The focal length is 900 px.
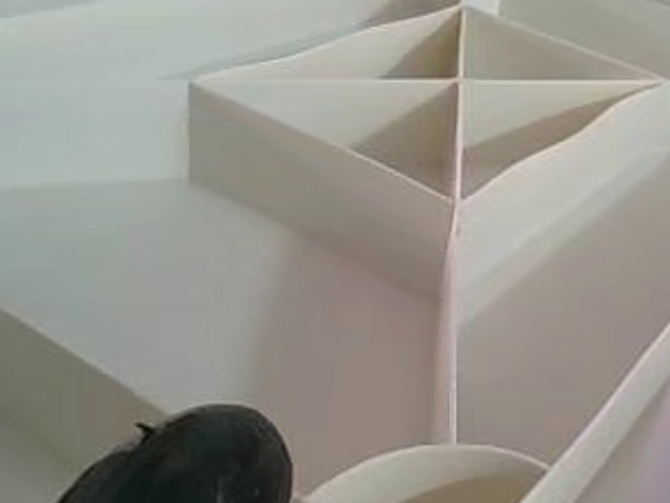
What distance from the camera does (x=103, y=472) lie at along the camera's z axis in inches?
3.14

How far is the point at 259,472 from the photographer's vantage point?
3.62 inches

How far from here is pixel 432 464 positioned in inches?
6.07

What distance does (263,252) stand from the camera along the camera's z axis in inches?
11.07

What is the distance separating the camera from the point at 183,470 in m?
0.082

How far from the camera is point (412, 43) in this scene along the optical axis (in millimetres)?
379

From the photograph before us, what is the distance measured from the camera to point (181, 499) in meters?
0.079

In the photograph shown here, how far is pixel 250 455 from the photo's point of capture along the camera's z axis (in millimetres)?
91

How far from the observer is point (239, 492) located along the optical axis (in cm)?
8.7
